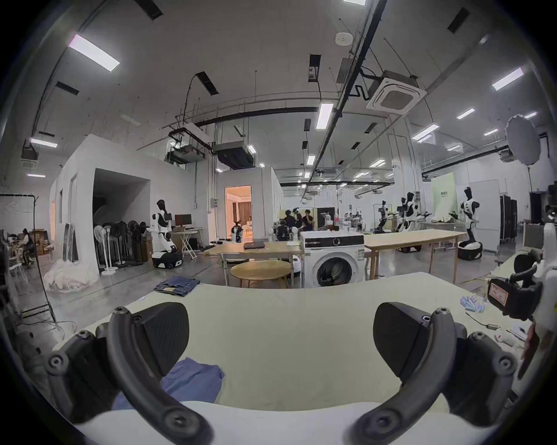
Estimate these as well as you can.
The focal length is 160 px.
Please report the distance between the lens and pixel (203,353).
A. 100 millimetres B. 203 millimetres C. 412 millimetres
C
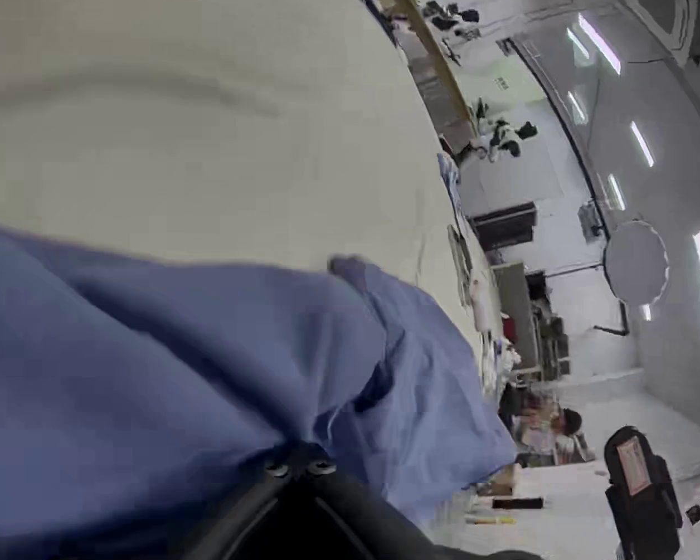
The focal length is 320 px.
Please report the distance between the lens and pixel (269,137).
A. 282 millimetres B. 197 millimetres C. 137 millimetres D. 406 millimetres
C
